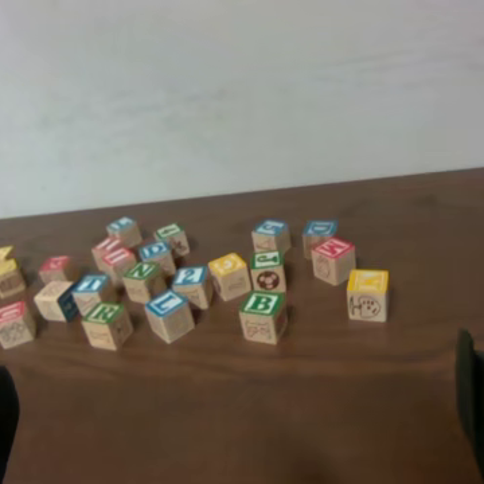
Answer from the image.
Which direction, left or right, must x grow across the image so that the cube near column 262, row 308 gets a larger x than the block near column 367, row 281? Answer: left
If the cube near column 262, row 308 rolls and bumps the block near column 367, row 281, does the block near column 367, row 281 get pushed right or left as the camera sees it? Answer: right
